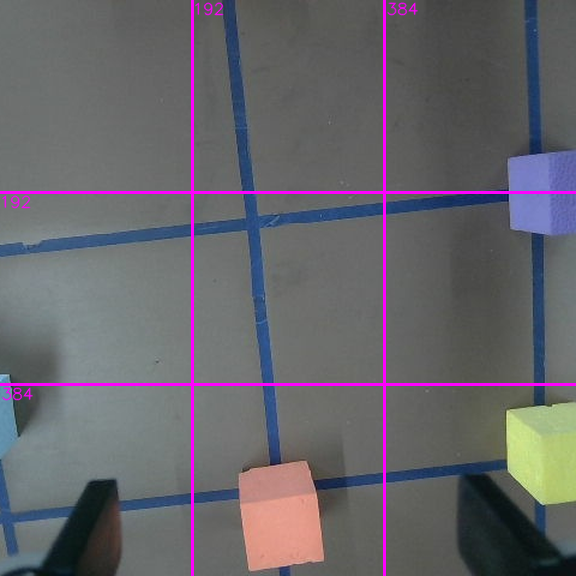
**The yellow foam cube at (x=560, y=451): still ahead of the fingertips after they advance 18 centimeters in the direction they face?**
yes

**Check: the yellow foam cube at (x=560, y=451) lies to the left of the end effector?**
no

